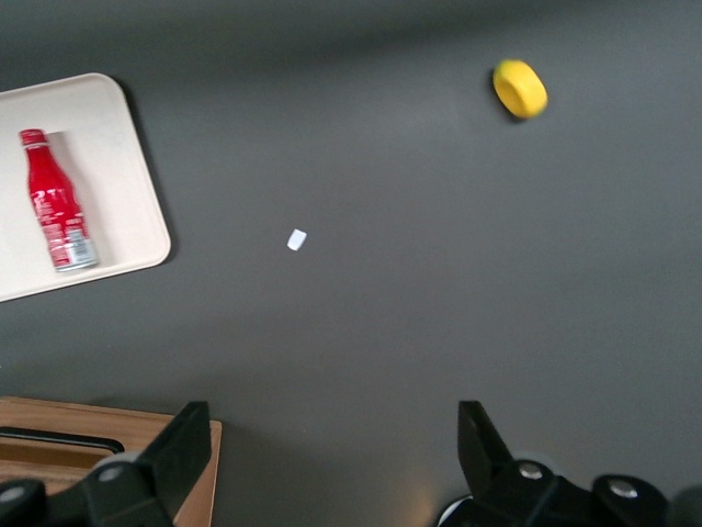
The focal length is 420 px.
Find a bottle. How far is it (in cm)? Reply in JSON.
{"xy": [57, 209], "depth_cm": 56.5}
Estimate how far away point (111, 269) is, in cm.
61.4
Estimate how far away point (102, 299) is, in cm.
62.3
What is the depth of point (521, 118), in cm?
62.8
